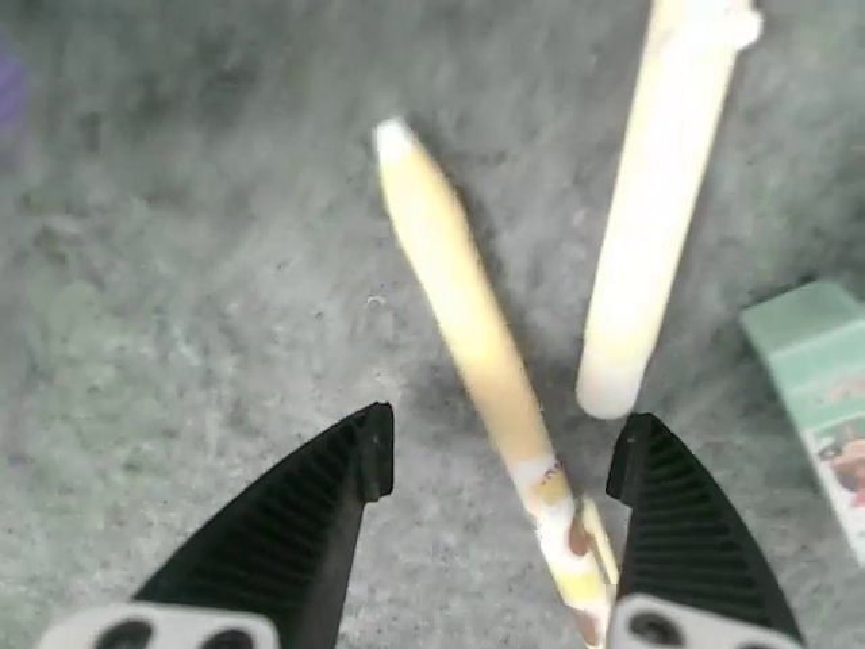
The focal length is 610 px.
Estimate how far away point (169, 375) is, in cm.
13.0
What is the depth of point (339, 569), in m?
0.097
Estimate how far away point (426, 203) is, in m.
0.101
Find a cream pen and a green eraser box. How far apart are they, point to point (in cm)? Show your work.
Cream pen: at (460, 298), depth: about 10.9 cm
Green eraser box: at (817, 394), depth: about 10.4 cm
Offset across the image: about 6.3 cm
Depth offset = 10.9 - 10.4 = 0.5 cm
Distance = sqrt(offset across the image^2 + depth offset^2) = sqrt(6.3^2 + 0.5^2) = 6.3 cm
